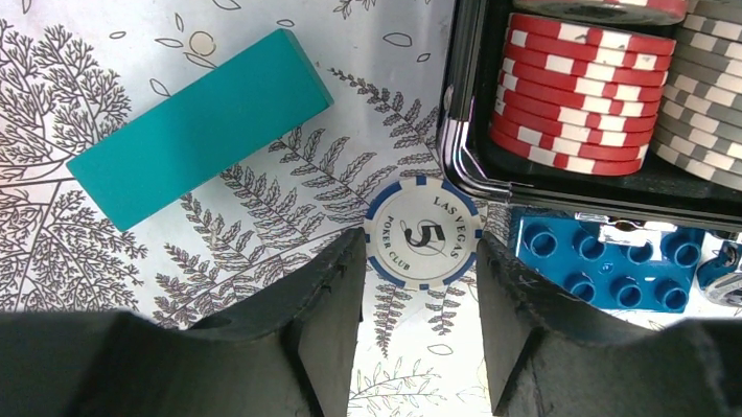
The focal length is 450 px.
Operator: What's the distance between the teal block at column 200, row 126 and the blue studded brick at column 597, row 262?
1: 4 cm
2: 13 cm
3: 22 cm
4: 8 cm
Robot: 2
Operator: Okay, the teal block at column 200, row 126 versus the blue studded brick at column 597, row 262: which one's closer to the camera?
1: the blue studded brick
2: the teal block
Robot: 2
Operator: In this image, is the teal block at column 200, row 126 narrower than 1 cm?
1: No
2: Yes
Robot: 1
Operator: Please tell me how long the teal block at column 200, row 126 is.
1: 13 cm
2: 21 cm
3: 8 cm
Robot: 3
